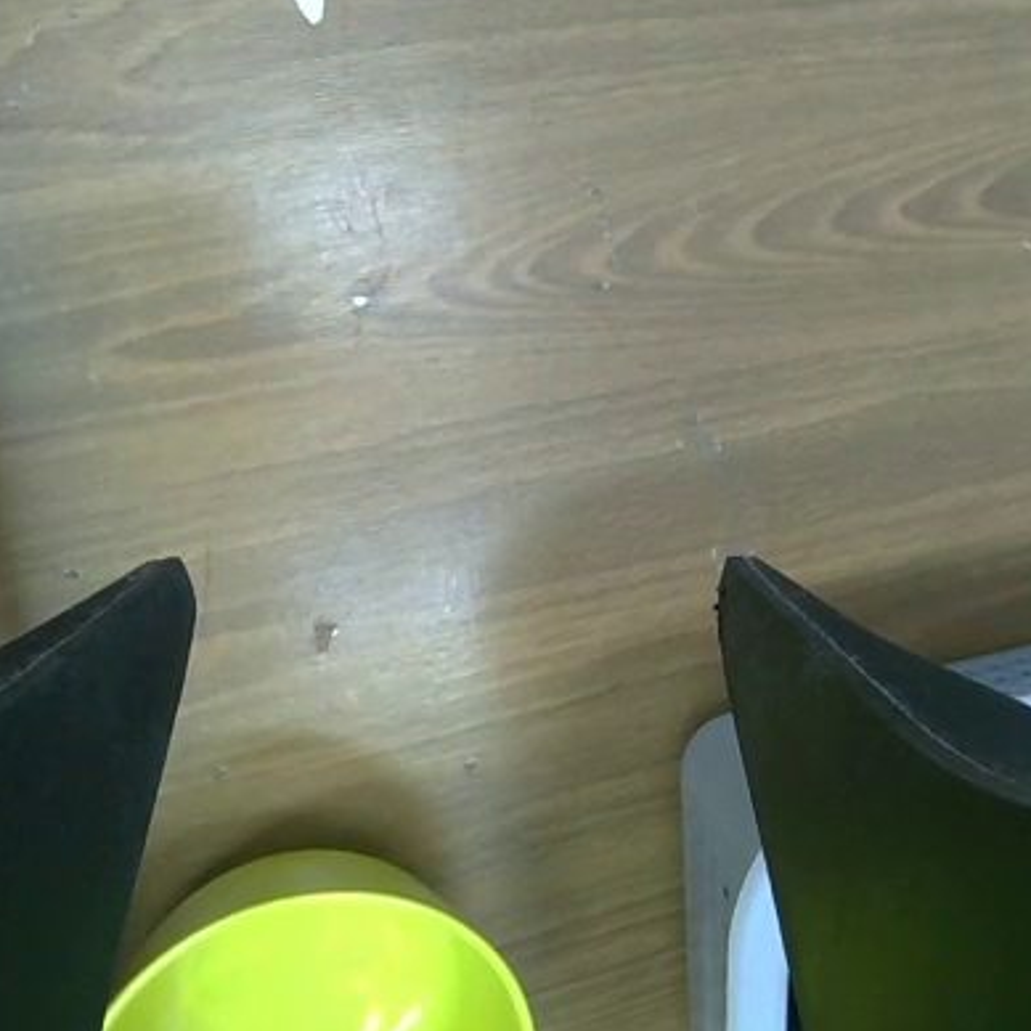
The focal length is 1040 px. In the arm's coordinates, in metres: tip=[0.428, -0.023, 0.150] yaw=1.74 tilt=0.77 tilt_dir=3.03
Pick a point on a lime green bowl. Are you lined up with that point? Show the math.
Lime green bowl: pixel (311, 966)
Where the gripper would land if lowered vertically: (340, 456)
Error right in the image ≈ -0.013 m
Error up in the image ≈ -0.144 m
Image right, in the arm's axes = (cos(yaw), sin(yaw)) = (cos(1.74), sin(1.74)) = (-0.168, 0.986)
Image up, in the arm's axes = (-sin(yaw), cos(yaw)) = (-0.986, -0.168)
Move = error right * image right + error up * image up = -0.013 * (-0.168, 0.986) + (-0.144) * (-0.986, -0.168) = (0.144, 0.011) m
Target = tip + move = (0.428, -0.023) + (0.144, 0.011) = (0.572, -0.012) m
Distance to move = sqrt(0.144^2 + 0.011^2) = 0.144 m
Lined up (within 0.02 m)? 0.144 >= 0.02, so no
